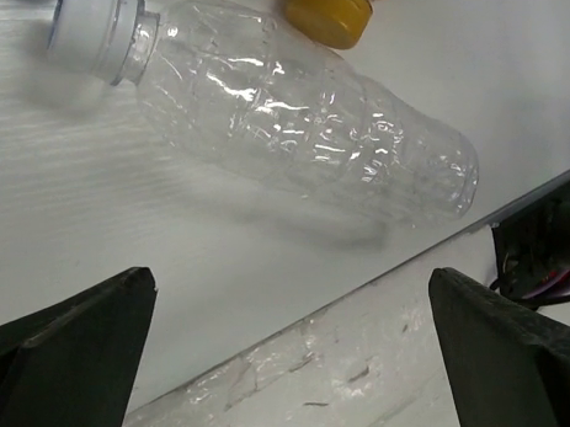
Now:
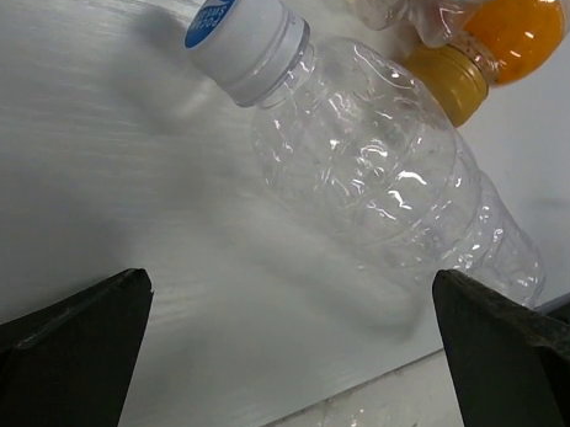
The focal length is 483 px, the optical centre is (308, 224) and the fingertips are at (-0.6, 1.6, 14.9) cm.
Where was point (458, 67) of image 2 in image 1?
out of view
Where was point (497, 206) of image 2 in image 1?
[395, 109]
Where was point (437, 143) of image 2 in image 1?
[300, 70]
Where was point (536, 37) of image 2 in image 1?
out of view
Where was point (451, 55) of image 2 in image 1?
out of view
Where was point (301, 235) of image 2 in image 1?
[232, 181]
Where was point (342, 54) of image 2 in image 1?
[186, 16]
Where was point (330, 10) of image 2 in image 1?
out of view
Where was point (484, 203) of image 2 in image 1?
[374, 111]
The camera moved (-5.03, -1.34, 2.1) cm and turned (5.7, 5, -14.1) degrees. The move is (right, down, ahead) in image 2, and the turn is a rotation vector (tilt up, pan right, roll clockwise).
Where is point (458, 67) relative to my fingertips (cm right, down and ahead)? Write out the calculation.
Same point in image 1: out of view, so can't triangulate
Depth ≈ 20.7 cm
Right of the camera = (x - centre x) * depth / focal length = (458 - 308) * 20.7 / 483 = 6.4 cm
Down from the camera = (y - centre y) * depth / focal length = (67 - 224) * 20.7 / 483 = -6.7 cm
Offset = (right, down, depth) - fingertips = (6.4, -6.7, 20.7) - (-0.6, 1.6, 14.9) = (7.0, -8.3, 5.8) cm
Between the fingers? no
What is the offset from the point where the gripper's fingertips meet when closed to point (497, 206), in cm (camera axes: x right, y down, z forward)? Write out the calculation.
Same point in image 1: (395, 109)
Lens distortion: small
Without the rotation = (395, 109) rotated by (-5.7, -5, 14.1) degrees = (370, 178)
Shift in x = 370 - 497 = -127 px
Pixels from centre = 370 - 308 = 62 px
Depth = (focal length * move right - pixels from centre * move ahead) / shift = (483 * (-5.03) - 62 * 2.1) / (-127) = (-2429.49 - 130.2) / (-127) = -2559.69 / (-127) = 20.2 cm
Right of the camera = (x - centre x) * depth / focal length = (497 - 308) * 20.2 / 483 = 7.9 cm
Down from the camera = (y - centre y) * depth / focal length = (206 - 224) * 20.2 / 483 = -0.8 cm
Offset = (right, down, depth) - fingertips = (7.9, -0.8, 20.2) - (-0.6, 1.6, 14.9) = (8.5, -2.4, 5.3) cm
Between the fingers? no
